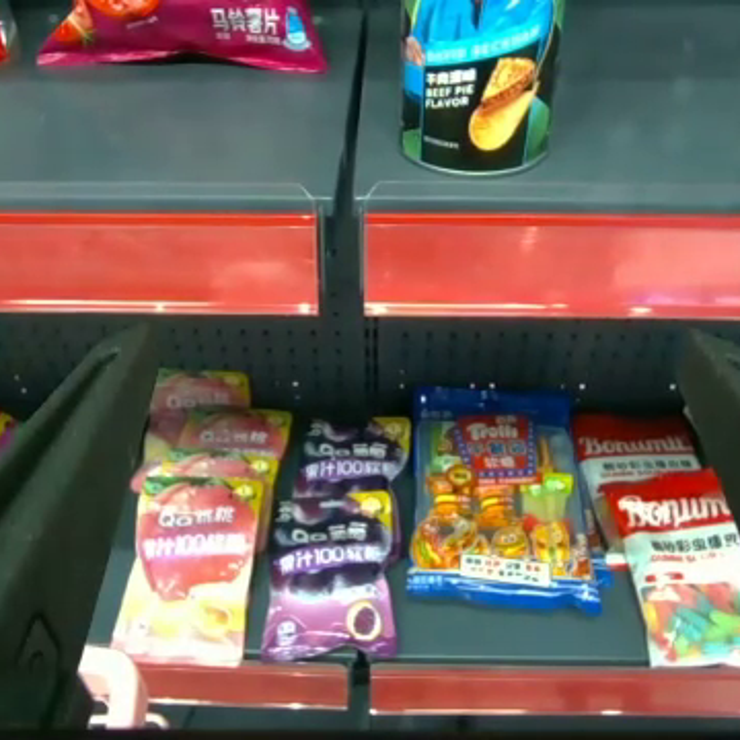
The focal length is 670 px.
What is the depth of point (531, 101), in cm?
25.8
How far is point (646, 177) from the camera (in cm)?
26.5
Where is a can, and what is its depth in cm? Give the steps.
Position in the image: (479, 44)
Opposite edges: (403, 87), (553, 87)
Span in the image = 553 − 403 = 150 px
True span ≈ 5.9 cm
Depth = focal length × true span / span in the image = 670 × 5.9 / 150 = 26.4 cm
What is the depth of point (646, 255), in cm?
25.0
